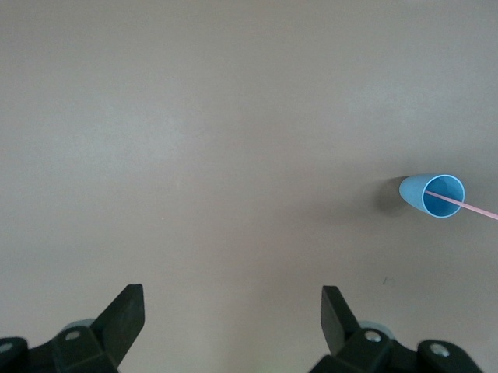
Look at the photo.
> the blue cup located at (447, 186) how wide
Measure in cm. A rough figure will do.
7 cm.
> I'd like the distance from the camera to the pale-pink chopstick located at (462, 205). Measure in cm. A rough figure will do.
50 cm.
